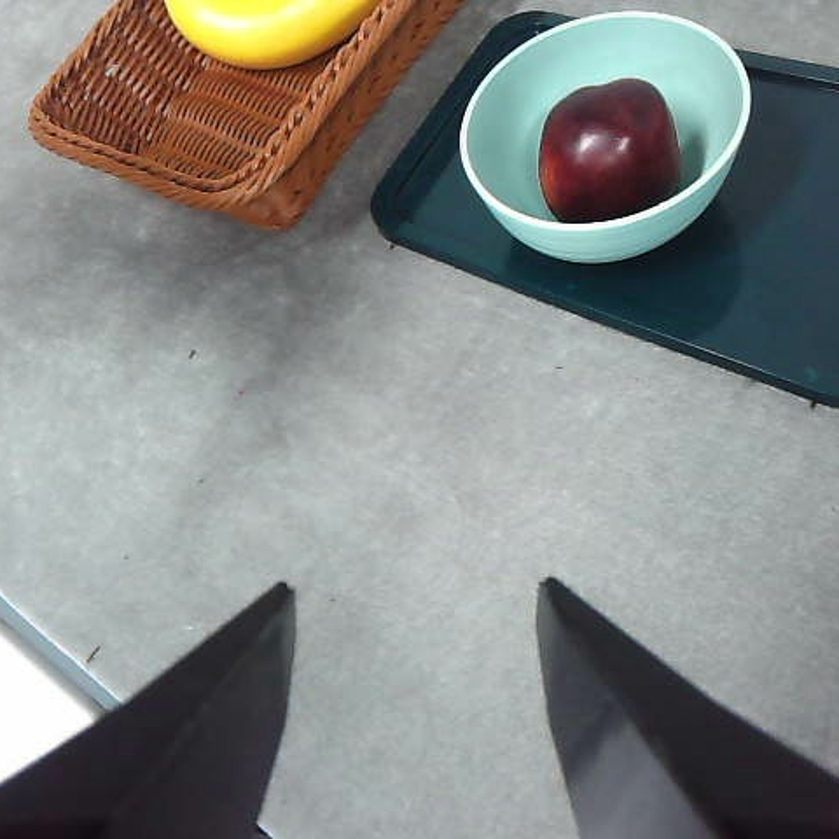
Which horizontal direction must the green bowl seen at column 675, row 53 itself travel to be centred in the picture?
[a] right
[b] left
Answer: b
To put the green bowl seen at column 675, row 53 at the dark tray seen at column 808, row 284, which way in the frame must it move? Choose up or down.
[a] up
[b] down
Answer: b
Robot gripper fingers open to 7 cm: is the green bowl seen at column 675, row 53 narrow enough to fit between them?
[a] No
[b] Yes
Answer: a
Getting the dark tray seen at column 808, row 284 to the green bowl seen at column 675, row 53 means moving it which way on screen, right or left?
[a] left
[b] right
Answer: a
Which direction, right or left, would a robot push the dark tray seen at column 808, row 284 to get it to the basket seen at column 207, row 131?
[a] right
[b] left
Answer: b
The basket seen at column 207, row 131 stays where it is. Does the dark tray seen at column 808, row 284 need to move up or down in the image to get there?
[a] up
[b] down
Answer: a
To be at the dark tray seen at column 808, row 284, must the basket seen at column 207, row 131 go farther from the camera or closer to it?
[a] closer
[b] farther
Answer: a
